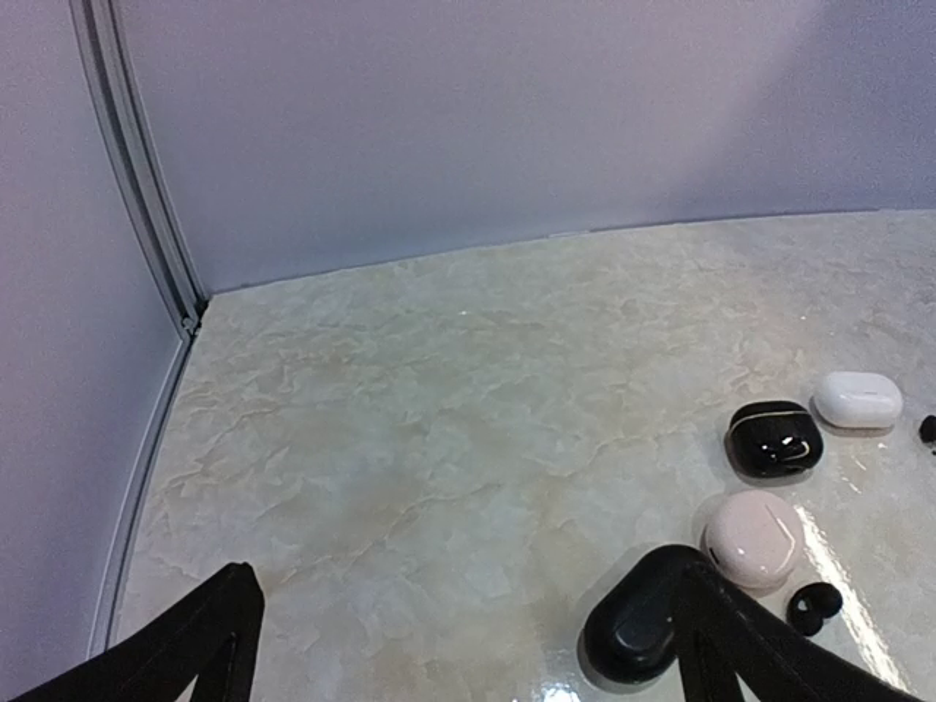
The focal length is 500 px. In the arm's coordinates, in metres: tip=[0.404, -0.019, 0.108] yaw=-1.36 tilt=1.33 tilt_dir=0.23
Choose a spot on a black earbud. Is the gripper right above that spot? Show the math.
Black earbud: pixel (813, 603)
Where the gripper would land: (486, 699)
Offset right in the picture ≈ 0.147 m
Offset up in the picture ≈ 0.018 m
Picture right, in the arm's axes = (cos(yaw), sin(yaw)) = (cos(-1.36), sin(-1.36)) = (0.209, -0.978)
Picture up, in the arm's axes = (-sin(yaw), cos(yaw)) = (0.978, 0.209)
Move = offset right × picture right + offset up × picture up = 0.147 × (0.209, -0.978) + 0.018 × (0.978, 0.209) = (0.048, -0.140) m
Goal = tip + move = (0.404, -0.019) + (0.048, -0.140) = (0.452, -0.159) m
Distance to move = √(0.048² + (-0.140)²) = 0.148 m
Lined up (within 0.02 m)? 0.148 ≥ 0.02, so no
